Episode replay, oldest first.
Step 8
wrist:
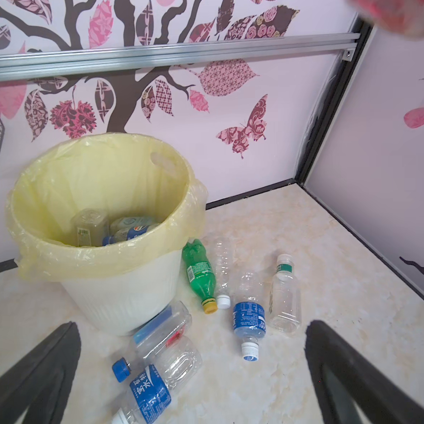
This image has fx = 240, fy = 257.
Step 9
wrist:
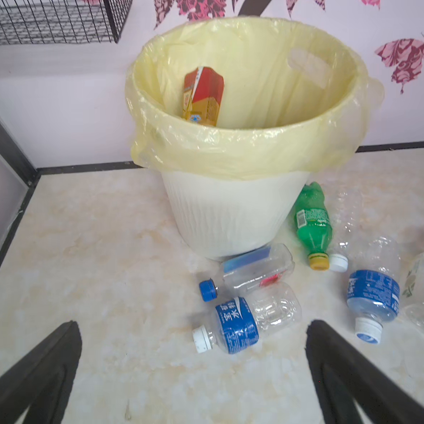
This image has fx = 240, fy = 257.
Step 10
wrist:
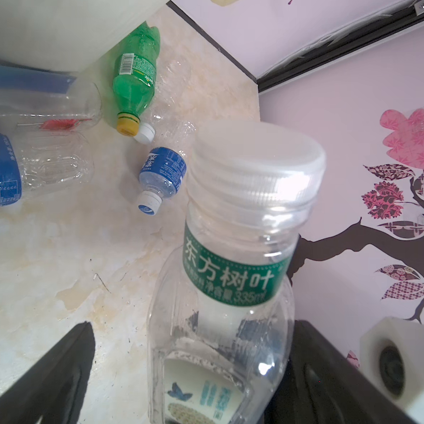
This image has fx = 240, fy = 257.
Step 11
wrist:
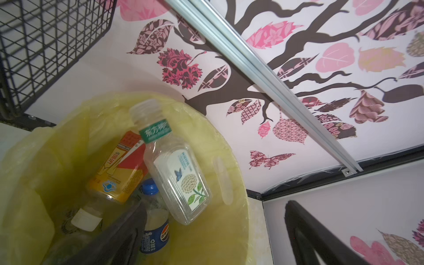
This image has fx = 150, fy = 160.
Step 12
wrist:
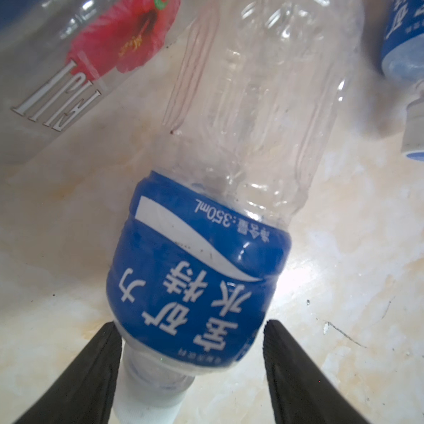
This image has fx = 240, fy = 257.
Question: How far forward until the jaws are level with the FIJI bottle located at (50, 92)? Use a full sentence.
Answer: The axial distance from the jaws to the FIJI bottle located at (50, 92) is 2.5 centimeters.

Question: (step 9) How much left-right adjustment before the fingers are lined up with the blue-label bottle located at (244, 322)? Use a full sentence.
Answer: Centering the tool tip on the blue-label bottle located at (244, 322) calls for a sideways translation of 8.0 centimeters right.

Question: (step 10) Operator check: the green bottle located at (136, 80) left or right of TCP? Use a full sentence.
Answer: Relative to the end effector, the green bottle located at (136, 80) falls on the left.

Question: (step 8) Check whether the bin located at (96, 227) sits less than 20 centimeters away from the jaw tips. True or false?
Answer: false

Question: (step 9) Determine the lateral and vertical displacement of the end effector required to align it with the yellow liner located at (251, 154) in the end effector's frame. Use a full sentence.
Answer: To point right at the yellow liner located at (251, 154), I need to shift 6.0 centimeters right and 2.3 centimeters up.

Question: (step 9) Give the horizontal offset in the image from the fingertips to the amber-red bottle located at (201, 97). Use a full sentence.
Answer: Relative to the jaws, the side-to-side position of the amber-red bottle located at (201, 97) is 2.2 centimeters right.

